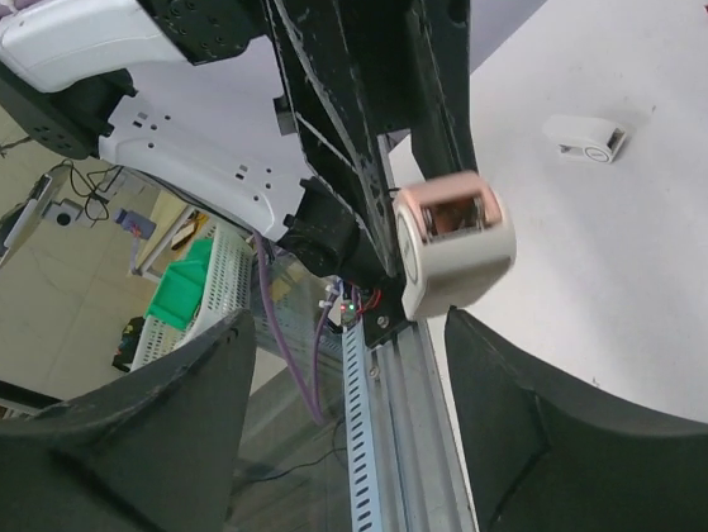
Please compare the surface at 362,141 and the surface at 302,203 and say which is nearer to the camera.
A. the surface at 302,203
B. the surface at 362,141
B. the surface at 362,141
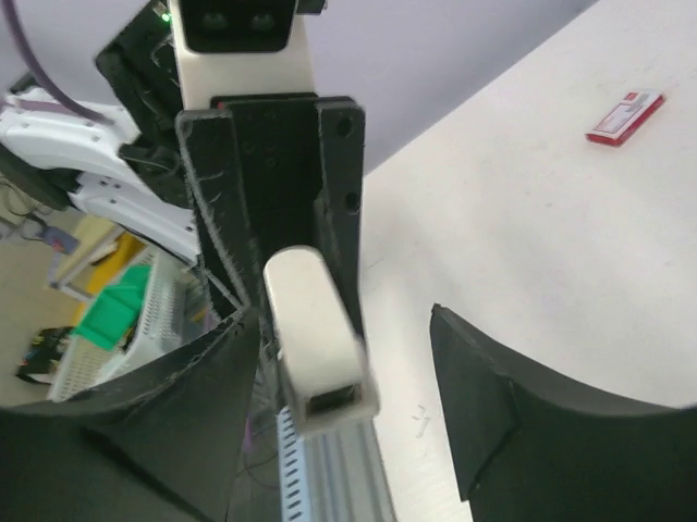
Please compare the surface at 373,53 and the surface at 325,502 and say which is nearer to the camera.
A. the surface at 325,502
B. the surface at 373,53
A. the surface at 325,502
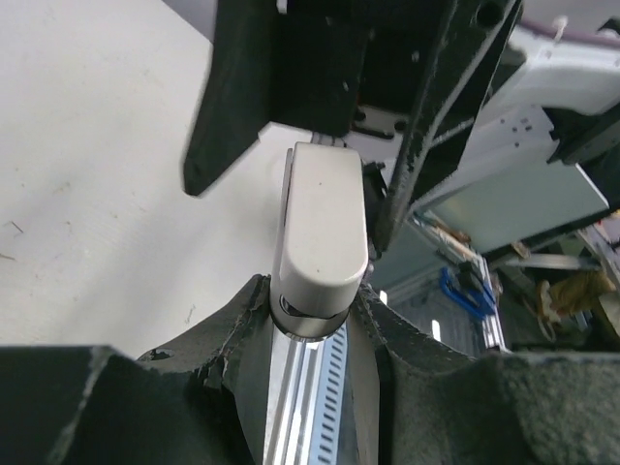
Please compare the surface at 124,126 and the surface at 512,292 and say which is nearer to the camera.
A. the surface at 512,292
B. the surface at 124,126
B. the surface at 124,126
